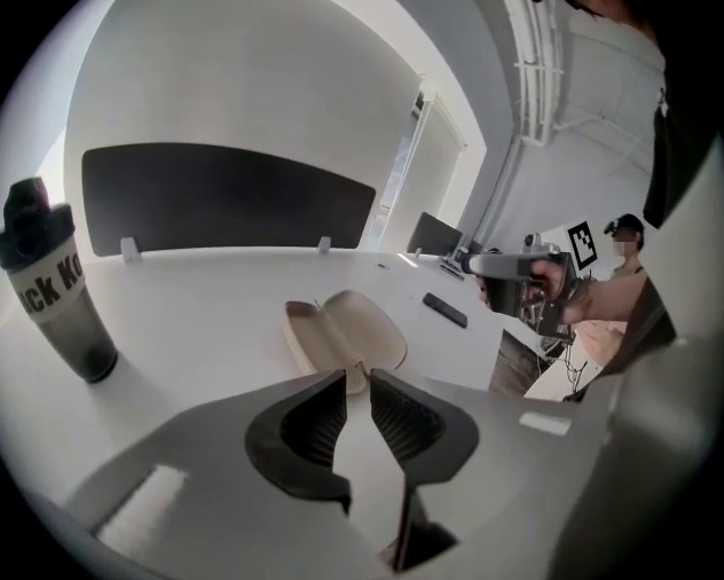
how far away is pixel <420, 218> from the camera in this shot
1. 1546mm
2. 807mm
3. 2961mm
2
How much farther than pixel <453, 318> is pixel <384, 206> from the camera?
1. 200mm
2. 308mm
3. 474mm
3
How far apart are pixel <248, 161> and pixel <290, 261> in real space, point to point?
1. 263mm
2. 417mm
1
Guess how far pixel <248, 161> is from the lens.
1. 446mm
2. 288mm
2
